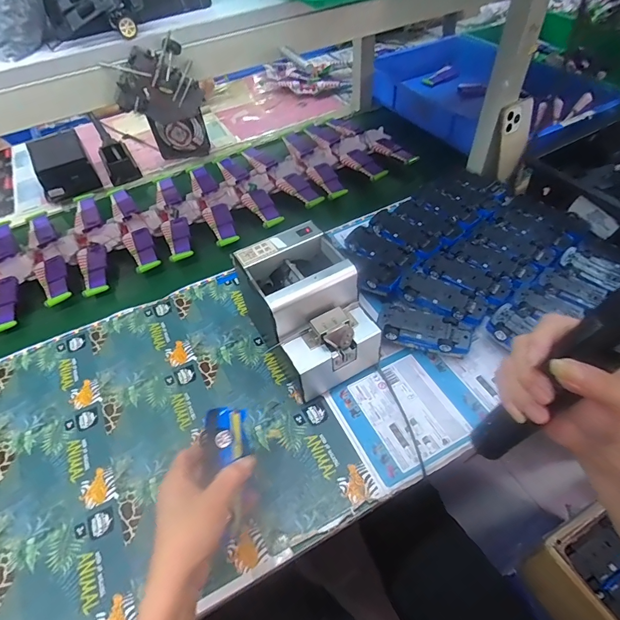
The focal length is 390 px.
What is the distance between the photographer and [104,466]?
495 mm

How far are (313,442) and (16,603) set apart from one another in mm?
353

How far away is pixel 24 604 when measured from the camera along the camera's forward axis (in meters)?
0.410

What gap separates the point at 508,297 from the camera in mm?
581

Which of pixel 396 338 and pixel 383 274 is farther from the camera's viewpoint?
pixel 383 274

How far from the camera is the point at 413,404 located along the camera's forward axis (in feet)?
1.710

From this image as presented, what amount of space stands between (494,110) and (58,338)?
862 millimetres

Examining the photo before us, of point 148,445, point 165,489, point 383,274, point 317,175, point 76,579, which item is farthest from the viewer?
point 317,175

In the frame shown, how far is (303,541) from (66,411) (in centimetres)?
37.5

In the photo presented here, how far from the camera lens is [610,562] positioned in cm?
47.7

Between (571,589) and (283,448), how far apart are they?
0.357 metres

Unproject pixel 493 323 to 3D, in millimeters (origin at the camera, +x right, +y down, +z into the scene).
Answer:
(254, 18, 541)

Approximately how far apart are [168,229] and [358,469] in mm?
572

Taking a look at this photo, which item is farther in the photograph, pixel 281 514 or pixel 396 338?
pixel 396 338

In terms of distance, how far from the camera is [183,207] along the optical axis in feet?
2.642

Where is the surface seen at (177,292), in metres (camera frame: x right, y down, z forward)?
(-0.232, -0.031, 0.688)

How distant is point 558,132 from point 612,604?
26.55 inches

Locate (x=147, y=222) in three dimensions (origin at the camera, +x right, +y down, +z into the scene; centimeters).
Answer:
(-33.8, -18.2, 81.3)

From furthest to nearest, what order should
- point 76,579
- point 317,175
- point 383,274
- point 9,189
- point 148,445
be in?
point 9,189, point 317,175, point 383,274, point 148,445, point 76,579

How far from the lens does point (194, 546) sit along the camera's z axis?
342 mm

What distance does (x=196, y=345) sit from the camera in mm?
608

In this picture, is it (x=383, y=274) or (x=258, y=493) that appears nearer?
(x=258, y=493)

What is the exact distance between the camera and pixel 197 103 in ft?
1.552
